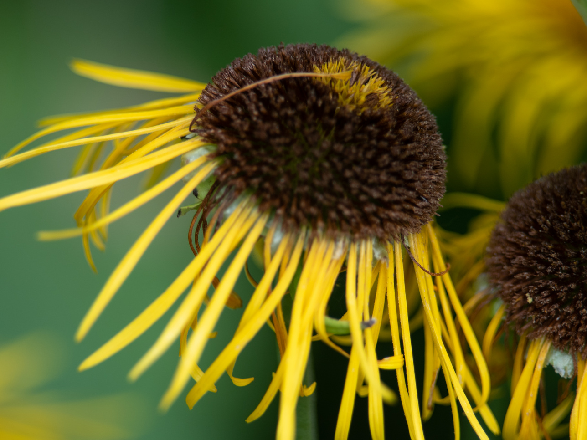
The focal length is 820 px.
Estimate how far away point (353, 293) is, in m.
0.11
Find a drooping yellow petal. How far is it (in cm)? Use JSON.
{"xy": [87, 179], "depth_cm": 10.6}
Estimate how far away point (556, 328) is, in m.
0.12
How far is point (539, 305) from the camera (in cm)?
12.1
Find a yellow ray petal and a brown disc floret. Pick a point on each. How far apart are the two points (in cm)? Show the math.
Yellow ray petal: at (399, 374), depth ~ 11.3 cm
Brown disc floret: at (326, 141), depth ~ 11.0 cm
Difference in the image plane ~ 3.3 cm
Depth difference = 11.3 - 11.0 = 0.3 cm
Distance = sqrt(difference in the image plane**2 + depth difference**2) = sqrt(3.3**2 + 0.3**2) = 3.3 cm
